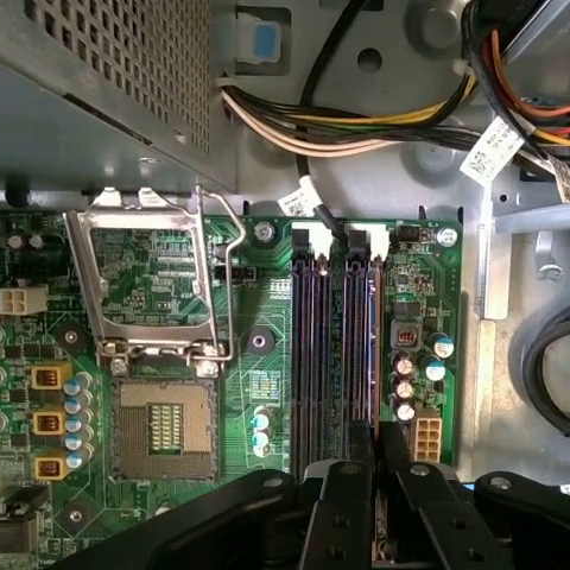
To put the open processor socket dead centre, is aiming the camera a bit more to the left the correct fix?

Yes.

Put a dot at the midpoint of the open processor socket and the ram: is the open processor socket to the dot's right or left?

Left.

